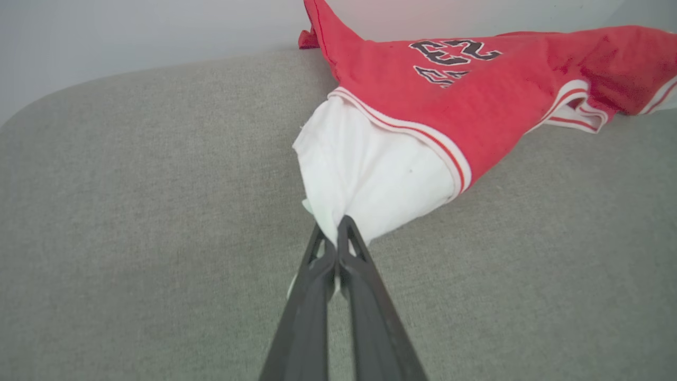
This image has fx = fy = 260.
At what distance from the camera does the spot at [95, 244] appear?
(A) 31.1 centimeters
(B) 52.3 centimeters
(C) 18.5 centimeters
(C) 18.5 centimeters
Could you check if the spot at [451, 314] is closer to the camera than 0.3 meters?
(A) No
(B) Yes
(B) Yes
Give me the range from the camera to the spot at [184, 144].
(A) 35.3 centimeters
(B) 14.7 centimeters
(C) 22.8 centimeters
(C) 22.8 centimeters
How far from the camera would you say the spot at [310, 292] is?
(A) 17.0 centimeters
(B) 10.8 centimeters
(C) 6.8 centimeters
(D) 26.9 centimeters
(C) 6.8 centimeters
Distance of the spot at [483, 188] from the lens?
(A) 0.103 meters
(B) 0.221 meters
(B) 0.221 meters
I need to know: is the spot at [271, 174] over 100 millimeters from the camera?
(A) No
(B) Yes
(B) Yes
